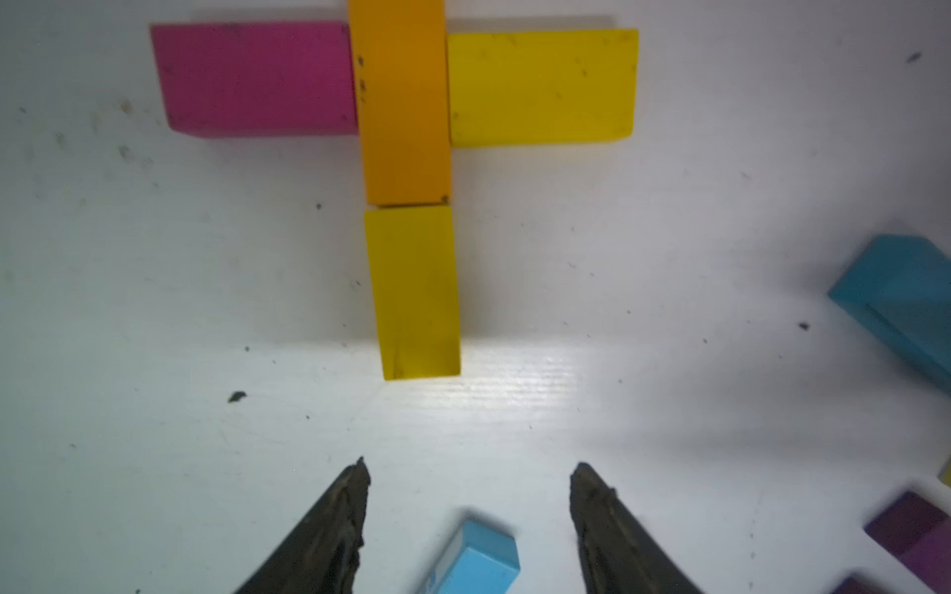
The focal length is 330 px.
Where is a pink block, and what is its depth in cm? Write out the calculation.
Position in the image: (257, 79)
Opposite edges: (159, 81), (353, 77)
Apparent span = √((353 − 159)² + (81 − 77)²) = 194 px
True span ≈ 6.0 cm
Depth = focal length × true span ÷ apparent span = 330 × 6.0 ÷ 194 = 10.2 cm
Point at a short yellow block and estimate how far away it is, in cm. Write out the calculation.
Position in the image: (417, 294)
Opposite edges: (407, 207), (420, 378)
Apparent span = √((420 − 407)² + (378 − 207)²) = 171 px
True span ≈ 6.0 cm
Depth = focal length × true span ÷ apparent span = 330 × 6.0 ÷ 171 = 11.6 cm
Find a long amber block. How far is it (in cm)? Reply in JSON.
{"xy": [404, 77], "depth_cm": 10.6}
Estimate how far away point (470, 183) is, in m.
0.127
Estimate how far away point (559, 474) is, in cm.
15.6
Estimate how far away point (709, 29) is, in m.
0.116
